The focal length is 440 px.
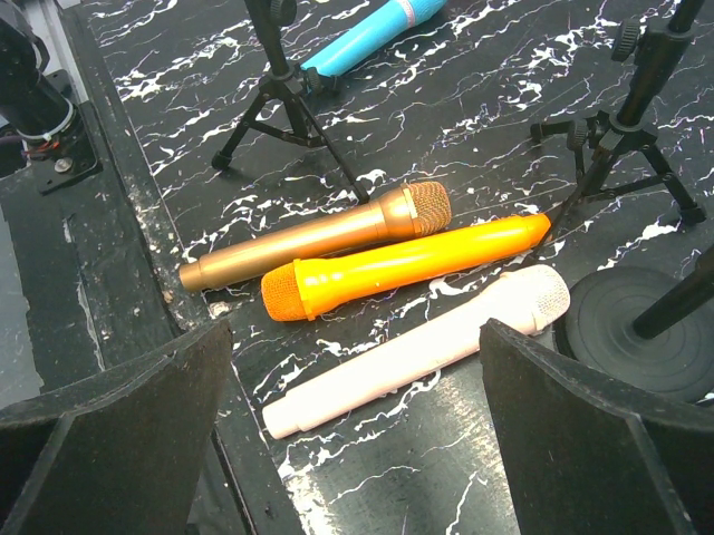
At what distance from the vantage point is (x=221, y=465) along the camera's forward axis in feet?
1.07

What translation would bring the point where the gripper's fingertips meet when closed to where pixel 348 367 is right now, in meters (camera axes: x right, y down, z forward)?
(-0.005, 0.048, 0.163)

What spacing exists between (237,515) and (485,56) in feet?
1.63

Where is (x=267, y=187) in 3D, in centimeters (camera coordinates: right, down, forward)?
(-8.9, -8.3, 43.3)

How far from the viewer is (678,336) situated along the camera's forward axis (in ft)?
1.00

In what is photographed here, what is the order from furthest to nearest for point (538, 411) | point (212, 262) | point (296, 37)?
point (296, 37)
point (212, 262)
point (538, 411)

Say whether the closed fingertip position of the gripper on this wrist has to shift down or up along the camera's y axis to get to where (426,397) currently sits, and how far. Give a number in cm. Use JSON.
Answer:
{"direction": "down", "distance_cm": 7.3}

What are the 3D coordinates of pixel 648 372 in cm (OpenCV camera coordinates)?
(19.9, 6.9, 29.6)

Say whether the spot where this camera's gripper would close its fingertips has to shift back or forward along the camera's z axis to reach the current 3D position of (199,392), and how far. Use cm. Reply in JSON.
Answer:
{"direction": "back", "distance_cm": 2.9}

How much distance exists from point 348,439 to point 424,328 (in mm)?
98

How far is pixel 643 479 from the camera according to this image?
6.4cm

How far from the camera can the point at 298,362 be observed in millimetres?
348

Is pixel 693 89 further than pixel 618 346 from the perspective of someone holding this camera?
Yes

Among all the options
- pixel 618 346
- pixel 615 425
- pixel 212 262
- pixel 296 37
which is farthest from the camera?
pixel 296 37

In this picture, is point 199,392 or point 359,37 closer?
point 199,392

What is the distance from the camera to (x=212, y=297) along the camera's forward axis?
0.39 metres

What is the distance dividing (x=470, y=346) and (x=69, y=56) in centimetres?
64.0

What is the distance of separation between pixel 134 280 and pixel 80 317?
0.06m

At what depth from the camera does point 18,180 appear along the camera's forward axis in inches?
19.04

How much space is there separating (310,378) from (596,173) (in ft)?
0.87

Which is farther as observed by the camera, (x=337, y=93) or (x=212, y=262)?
(x=337, y=93)

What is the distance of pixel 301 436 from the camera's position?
32.2cm

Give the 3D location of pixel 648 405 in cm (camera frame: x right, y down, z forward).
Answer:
(5.1, 2.3, 7.6)

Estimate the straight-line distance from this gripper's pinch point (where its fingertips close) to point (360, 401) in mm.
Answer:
173

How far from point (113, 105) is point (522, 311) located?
52.1cm

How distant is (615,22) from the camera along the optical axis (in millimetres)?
475

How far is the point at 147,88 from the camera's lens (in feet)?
1.73
